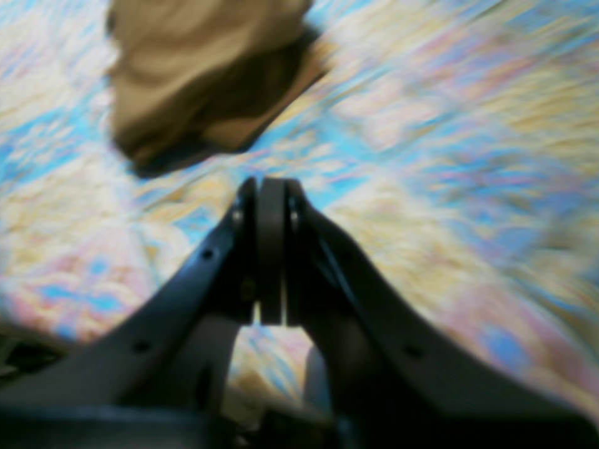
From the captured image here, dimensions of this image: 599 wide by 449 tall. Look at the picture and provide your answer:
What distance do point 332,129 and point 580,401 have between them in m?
0.213

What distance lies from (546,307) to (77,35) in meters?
0.545

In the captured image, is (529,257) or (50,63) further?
(50,63)

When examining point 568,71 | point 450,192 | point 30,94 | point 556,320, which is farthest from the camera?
point 30,94

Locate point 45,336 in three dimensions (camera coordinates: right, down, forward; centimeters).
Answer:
(-16.4, 7.2, 20.9)

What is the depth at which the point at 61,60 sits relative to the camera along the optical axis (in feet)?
1.262

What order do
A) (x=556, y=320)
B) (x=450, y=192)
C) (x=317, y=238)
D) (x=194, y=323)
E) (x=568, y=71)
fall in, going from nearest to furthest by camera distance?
1. (x=194, y=323)
2. (x=317, y=238)
3. (x=556, y=320)
4. (x=450, y=192)
5. (x=568, y=71)

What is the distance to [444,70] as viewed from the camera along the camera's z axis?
290mm

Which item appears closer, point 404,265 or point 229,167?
point 404,265

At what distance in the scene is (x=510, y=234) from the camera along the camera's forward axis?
0.208 meters

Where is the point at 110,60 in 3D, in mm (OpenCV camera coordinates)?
(-214, -186, 372)

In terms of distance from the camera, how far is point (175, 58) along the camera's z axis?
0.885ft

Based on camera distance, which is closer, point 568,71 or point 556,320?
point 556,320

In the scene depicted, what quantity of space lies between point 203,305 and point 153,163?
0.789ft

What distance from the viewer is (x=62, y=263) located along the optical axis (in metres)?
0.236

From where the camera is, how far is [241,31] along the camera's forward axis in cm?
27.0

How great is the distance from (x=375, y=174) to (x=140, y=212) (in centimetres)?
17.5

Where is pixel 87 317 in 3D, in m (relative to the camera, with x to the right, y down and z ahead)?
(-0.137, 0.060, 0.212)

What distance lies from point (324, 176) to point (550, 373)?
0.165 m

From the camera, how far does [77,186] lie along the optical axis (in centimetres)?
27.3

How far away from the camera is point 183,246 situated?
232 millimetres

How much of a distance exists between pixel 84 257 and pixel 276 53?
226 mm

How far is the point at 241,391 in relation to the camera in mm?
180
